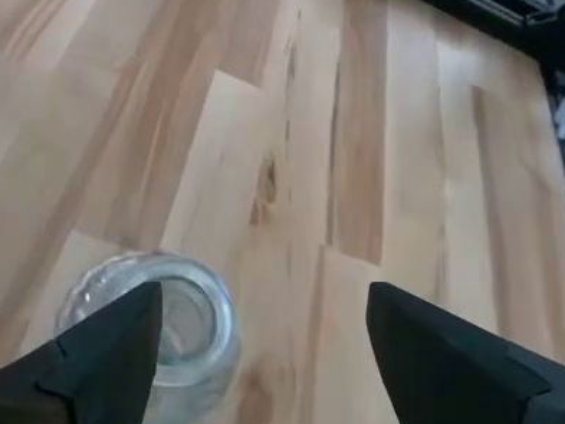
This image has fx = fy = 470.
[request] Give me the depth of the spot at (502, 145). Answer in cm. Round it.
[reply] roughly 42 cm
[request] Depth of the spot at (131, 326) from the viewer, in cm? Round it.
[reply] roughly 8 cm
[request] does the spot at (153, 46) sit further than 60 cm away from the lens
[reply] nope
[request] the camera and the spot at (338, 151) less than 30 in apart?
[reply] yep
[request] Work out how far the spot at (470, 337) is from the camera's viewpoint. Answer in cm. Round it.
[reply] roughly 8 cm
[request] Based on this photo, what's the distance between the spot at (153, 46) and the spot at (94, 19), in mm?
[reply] roughly 40 mm
